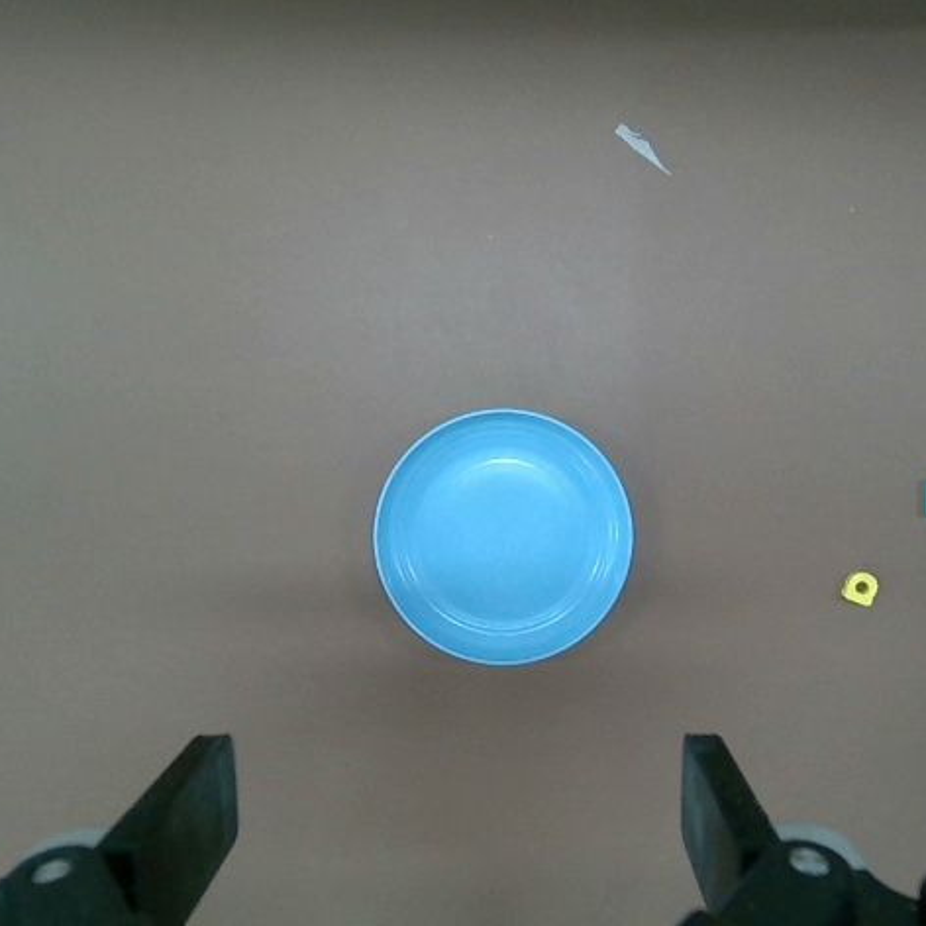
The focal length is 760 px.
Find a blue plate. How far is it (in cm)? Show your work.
Position in the image: (503, 536)
Opposite edges: (373, 537), (632, 537)
Apparent span = 632 - 373 = 259 px
Physical span: about 19.7 cm
Depth = focal length * physical span / apparent span = 760 * 19.7 / 259 = 57.8 cm
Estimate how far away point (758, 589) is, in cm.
61.2
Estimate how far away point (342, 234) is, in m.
0.587
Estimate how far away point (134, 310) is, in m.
0.587
